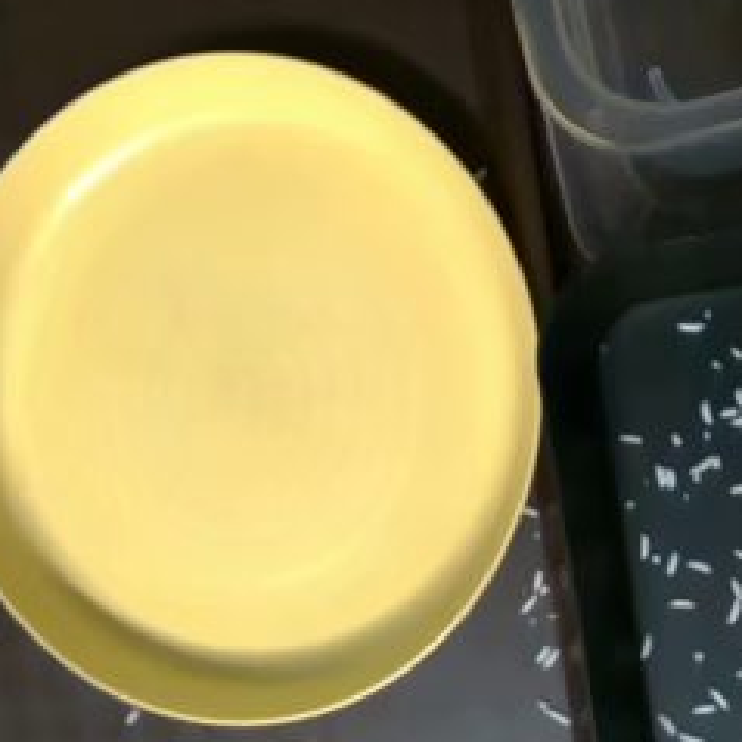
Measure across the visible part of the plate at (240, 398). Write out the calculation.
Actual size ≈ 19.2 cm
Opposite edges: (235, 54), (235, 724)
Size in pixels = 724 - 54 = 670 px
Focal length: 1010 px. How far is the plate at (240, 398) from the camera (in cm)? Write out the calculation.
Depth = focal length · actual size / size in pixels = 1010 · 19.2 / 670 = 28.9 cm
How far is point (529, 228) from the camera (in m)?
0.27
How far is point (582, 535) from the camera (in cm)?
26.8
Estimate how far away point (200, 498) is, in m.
0.30
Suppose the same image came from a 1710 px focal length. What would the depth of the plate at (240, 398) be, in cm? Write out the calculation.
Depth = focal length · actual size / size in pixels = 1710 · 19.2 / 670 = 49.0 cm
